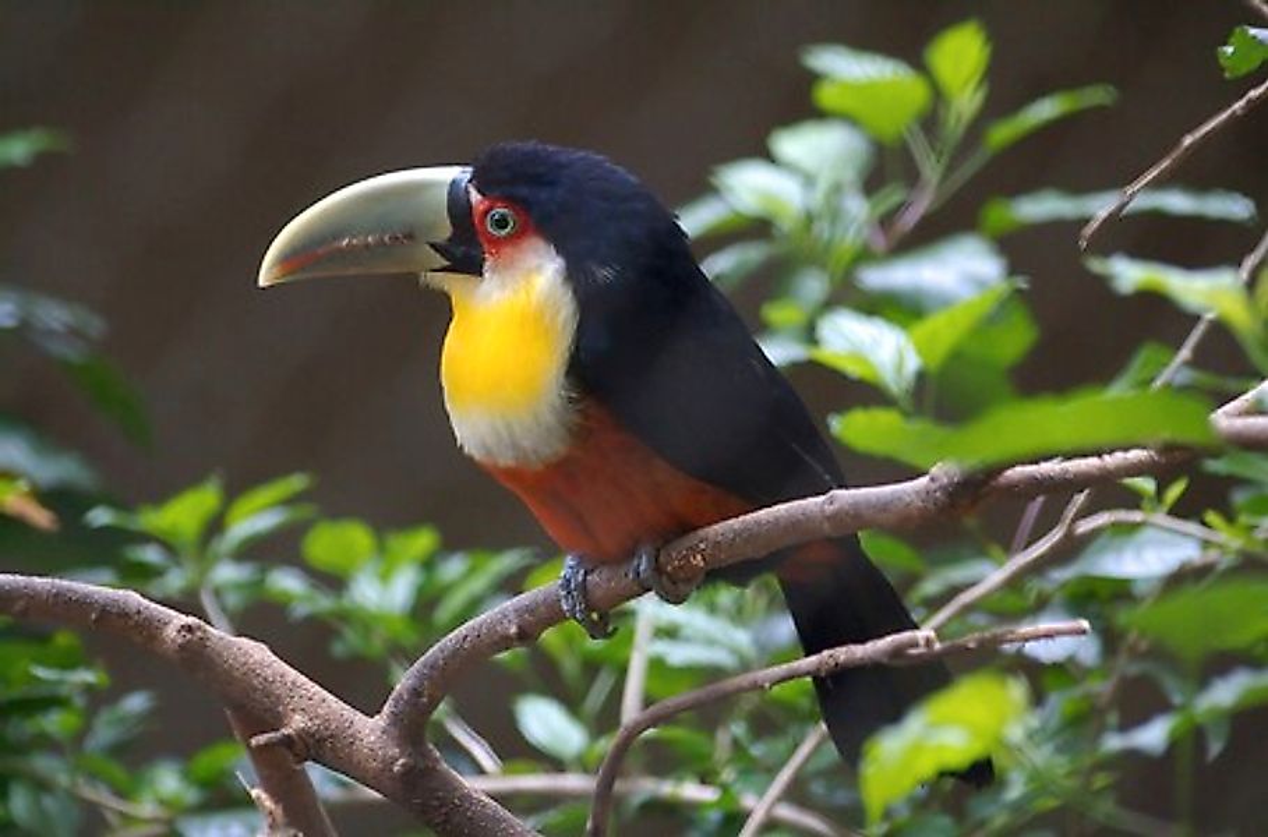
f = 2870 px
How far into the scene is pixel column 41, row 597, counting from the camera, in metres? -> 1.110
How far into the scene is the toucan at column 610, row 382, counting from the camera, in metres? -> 1.264
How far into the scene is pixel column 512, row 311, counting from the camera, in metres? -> 1.301
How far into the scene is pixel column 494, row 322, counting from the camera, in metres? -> 1.304
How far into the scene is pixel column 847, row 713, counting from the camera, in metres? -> 1.291
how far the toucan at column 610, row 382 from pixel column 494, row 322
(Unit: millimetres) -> 72
